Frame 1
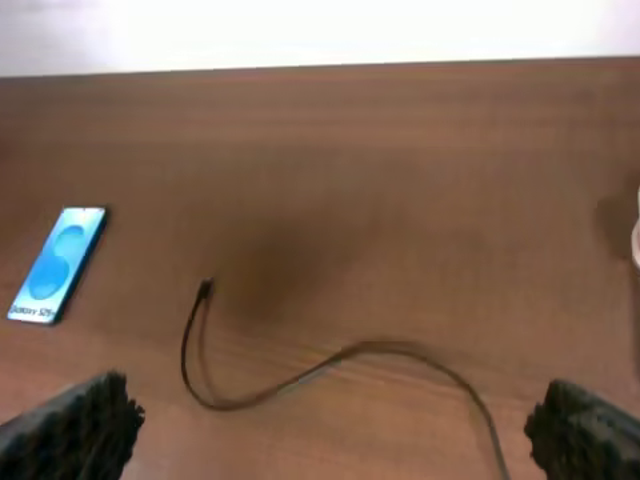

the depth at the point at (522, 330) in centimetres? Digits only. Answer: 38
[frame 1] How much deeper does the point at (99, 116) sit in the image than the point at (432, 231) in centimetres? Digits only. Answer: 26
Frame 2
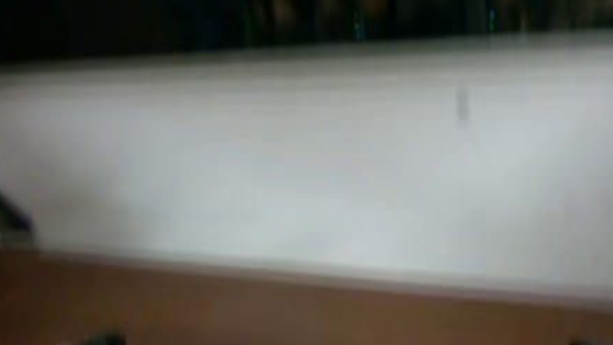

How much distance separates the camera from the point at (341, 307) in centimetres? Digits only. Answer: 78
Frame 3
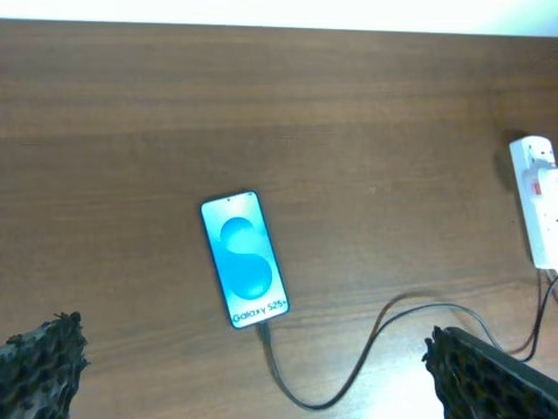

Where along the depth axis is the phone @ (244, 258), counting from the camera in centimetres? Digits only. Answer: 46
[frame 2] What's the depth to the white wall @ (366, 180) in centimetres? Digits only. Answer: 72
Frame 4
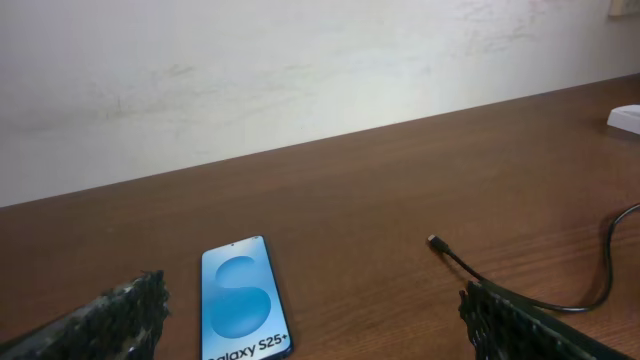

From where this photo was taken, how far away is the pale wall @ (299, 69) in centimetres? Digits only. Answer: 58
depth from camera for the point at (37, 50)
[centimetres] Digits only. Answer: 48
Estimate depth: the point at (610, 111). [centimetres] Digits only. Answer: 60
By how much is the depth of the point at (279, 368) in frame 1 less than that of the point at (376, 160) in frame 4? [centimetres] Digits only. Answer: 13
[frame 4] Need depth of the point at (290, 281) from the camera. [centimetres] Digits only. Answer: 34
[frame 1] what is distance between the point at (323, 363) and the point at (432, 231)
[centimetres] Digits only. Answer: 18
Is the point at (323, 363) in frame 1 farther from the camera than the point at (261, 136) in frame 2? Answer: No
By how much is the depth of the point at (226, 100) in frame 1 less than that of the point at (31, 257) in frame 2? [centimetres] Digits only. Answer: 41
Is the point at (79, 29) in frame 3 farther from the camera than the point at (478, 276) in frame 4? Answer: Yes
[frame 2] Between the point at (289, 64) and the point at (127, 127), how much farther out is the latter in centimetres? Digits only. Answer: 16
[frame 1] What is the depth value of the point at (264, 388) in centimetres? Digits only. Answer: 41
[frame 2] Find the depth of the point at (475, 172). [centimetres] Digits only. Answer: 66
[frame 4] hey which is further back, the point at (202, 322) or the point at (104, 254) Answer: point at (104, 254)
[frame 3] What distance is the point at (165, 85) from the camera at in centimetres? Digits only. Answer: 48
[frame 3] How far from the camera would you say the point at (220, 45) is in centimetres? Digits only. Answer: 52
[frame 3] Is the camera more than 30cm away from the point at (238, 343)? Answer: Yes
